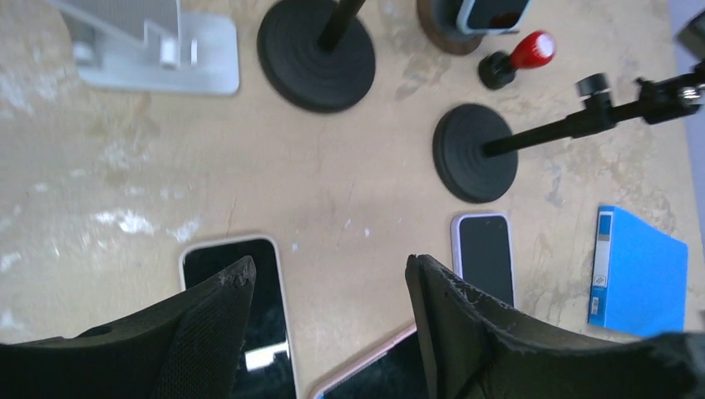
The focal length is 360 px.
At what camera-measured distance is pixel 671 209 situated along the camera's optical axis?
56.7cm

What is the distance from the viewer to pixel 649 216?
0.541 metres

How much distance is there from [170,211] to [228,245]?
5.1 cm

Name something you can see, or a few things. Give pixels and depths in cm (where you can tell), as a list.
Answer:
- white-cased phone [270, 320]: 28.7 cm
- lavender-cased phone [485, 258]: 38.4 cm
- silver stand [149, 50]

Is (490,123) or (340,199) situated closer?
(340,199)

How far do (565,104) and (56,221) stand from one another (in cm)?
56.3

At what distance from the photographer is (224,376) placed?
0.369ft

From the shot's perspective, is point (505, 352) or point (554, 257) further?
point (554, 257)

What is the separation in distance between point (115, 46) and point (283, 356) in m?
0.270

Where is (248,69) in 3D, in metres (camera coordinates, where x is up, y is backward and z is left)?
(0.115, -0.307, 0.094)

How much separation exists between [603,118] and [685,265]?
46.5 cm

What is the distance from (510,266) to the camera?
1.307 ft

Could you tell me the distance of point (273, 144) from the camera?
0.311 meters

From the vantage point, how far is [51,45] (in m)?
0.251

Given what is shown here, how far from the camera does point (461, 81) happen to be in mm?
406

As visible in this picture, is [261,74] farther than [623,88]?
No

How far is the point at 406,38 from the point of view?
1.244 ft

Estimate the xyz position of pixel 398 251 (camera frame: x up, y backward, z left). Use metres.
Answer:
(-0.048, -0.353, -0.040)
